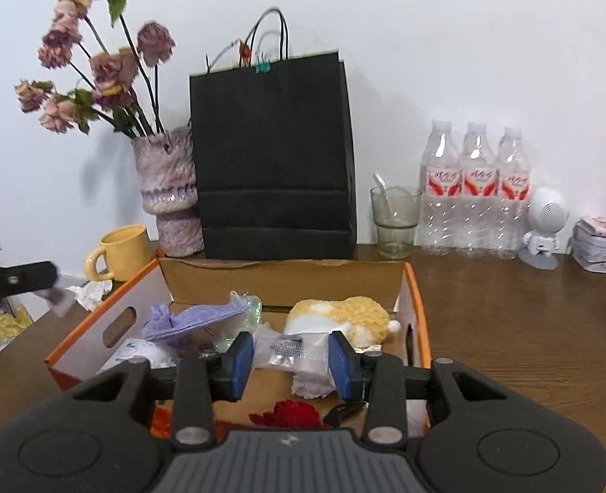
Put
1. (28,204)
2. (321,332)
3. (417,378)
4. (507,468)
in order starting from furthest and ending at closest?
1. (28,204)
2. (321,332)
3. (417,378)
4. (507,468)

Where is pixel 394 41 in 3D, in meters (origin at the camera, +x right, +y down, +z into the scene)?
(0.155, -0.343, 0.455)

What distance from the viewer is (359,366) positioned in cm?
9.6

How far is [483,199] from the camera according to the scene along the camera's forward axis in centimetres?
47.1

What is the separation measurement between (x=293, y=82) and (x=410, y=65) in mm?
207

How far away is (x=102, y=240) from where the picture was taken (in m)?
0.525

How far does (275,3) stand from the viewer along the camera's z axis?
470mm

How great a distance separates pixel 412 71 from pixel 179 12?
0.469 m

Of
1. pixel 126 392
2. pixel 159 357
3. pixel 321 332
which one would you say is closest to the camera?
pixel 126 392

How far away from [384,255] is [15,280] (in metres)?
0.520

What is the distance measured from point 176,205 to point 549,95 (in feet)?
2.302

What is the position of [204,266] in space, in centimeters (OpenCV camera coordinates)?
(-12.7, 2.5, 41.0)

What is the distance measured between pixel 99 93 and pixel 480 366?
62.2cm

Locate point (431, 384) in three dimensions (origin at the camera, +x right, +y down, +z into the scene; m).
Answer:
(0.037, 0.039, 0.082)

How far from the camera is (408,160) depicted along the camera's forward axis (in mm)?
537

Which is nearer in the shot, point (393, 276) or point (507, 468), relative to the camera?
point (507, 468)

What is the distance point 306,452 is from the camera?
0.165 ft

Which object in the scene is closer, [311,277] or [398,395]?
[398,395]

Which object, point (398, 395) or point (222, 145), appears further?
point (222, 145)

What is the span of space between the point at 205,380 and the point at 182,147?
536 millimetres

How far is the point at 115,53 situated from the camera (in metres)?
0.376

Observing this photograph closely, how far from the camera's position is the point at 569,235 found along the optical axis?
19.21 inches

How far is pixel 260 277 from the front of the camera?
40.1 centimetres
